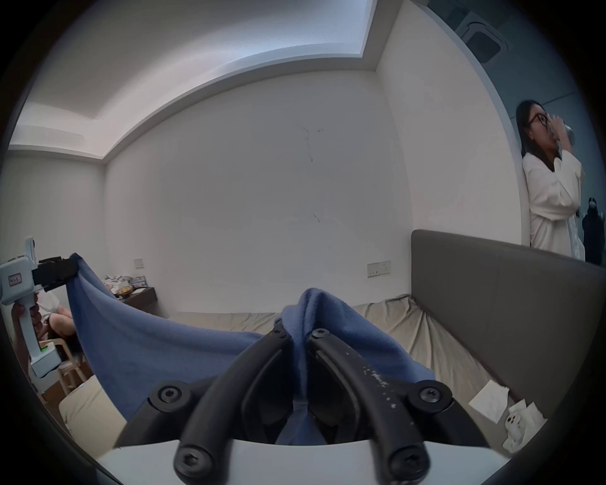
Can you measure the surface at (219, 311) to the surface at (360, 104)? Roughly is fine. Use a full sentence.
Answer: Measured in 3D, the distance from the surface at (219, 311) to the surface at (360, 104) is 1.96 m.
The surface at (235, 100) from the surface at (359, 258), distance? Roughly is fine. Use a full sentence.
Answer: Between the surface at (235, 100) and the surface at (359, 258), the distance is 1.56 m.
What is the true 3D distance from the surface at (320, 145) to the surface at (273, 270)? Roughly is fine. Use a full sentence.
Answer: The Euclidean distance from the surface at (320, 145) to the surface at (273, 270) measures 0.92 m.
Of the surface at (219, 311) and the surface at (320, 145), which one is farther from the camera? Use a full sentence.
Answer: Comparing how far the surface at (320, 145) and the surface at (219, 311) are from the camera, the farther is the surface at (219, 311).
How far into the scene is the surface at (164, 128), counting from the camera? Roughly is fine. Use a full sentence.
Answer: From the viewpoint of this photo, the surface at (164, 128) is 1.13 m away.
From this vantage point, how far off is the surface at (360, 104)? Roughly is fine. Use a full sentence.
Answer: The camera depth at the surface at (360, 104) is 1.03 m.
